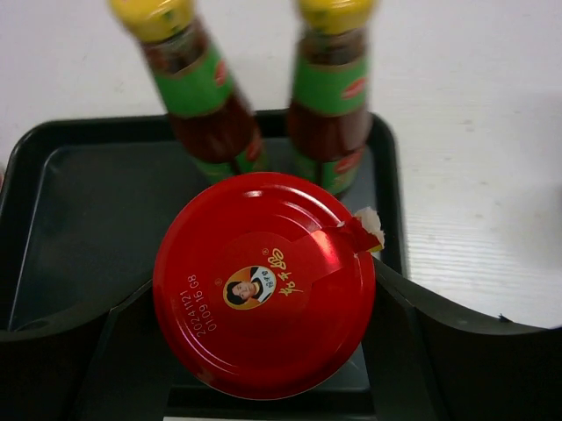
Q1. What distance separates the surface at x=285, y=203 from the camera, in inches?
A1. 4.2 inches

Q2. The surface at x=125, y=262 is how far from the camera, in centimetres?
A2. 29.5 centimetres

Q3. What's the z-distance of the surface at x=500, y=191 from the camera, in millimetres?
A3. 286 millimetres

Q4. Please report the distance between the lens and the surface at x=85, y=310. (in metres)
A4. 0.084 metres

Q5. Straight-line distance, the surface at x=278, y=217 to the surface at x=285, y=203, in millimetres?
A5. 5 millimetres

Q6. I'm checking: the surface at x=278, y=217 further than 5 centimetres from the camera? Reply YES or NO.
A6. YES

